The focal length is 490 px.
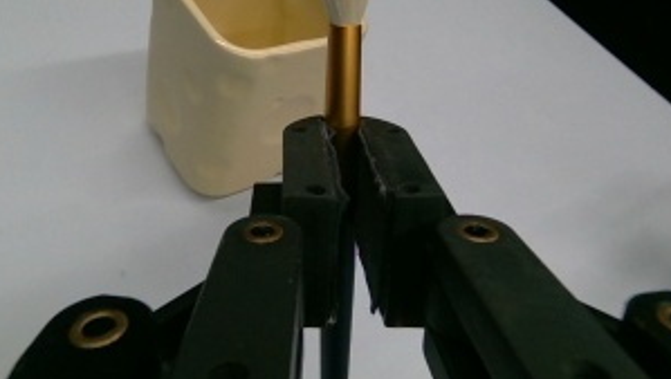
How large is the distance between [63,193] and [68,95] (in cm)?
7.1

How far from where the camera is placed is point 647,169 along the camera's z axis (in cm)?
43.8

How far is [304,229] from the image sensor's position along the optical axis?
3.17 inches

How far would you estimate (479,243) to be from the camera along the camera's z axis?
0.073 meters

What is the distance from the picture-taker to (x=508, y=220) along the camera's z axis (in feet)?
1.118

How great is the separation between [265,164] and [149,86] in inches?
3.01

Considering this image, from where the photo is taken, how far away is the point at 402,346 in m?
0.259

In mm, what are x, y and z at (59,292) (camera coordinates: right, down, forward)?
(-124, 46, 213)

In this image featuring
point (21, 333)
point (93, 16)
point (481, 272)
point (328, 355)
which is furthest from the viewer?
point (93, 16)

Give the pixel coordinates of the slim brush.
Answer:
(344, 34)

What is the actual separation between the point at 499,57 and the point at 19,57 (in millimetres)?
399

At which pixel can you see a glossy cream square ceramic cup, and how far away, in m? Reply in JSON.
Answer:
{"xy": [227, 59], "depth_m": 0.187}

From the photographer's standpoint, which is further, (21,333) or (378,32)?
(378,32)

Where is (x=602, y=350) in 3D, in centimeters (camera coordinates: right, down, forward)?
(2.8, 1.7, 5.4)

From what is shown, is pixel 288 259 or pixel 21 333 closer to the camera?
pixel 288 259

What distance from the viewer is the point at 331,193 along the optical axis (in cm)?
8.0

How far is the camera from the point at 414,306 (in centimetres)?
8.8

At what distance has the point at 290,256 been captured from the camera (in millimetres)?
68

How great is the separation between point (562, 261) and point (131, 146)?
0.935ft
